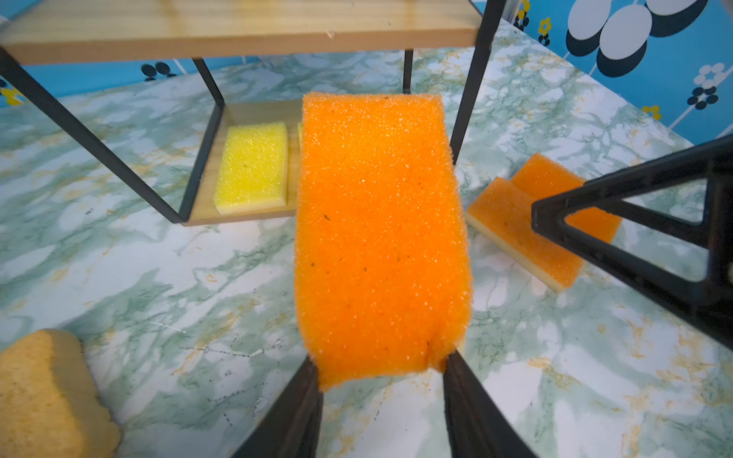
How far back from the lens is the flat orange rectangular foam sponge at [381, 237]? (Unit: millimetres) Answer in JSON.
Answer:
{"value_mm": 99}
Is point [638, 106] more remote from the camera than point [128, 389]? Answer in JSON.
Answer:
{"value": true}
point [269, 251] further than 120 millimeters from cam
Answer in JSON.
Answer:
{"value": true}
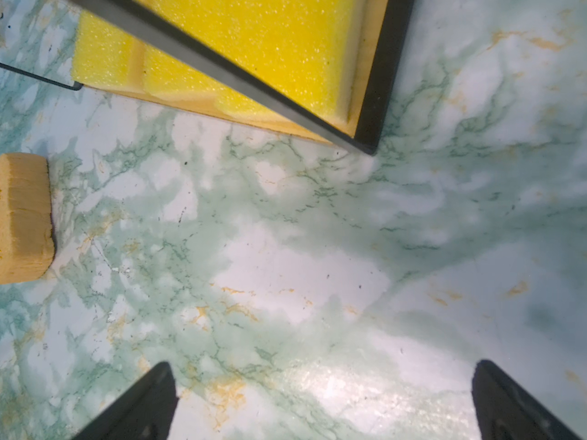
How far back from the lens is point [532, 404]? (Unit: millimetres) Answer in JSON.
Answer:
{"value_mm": 69}
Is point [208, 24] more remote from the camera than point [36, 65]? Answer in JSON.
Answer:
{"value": false}
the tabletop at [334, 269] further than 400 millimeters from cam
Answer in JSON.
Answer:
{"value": false}
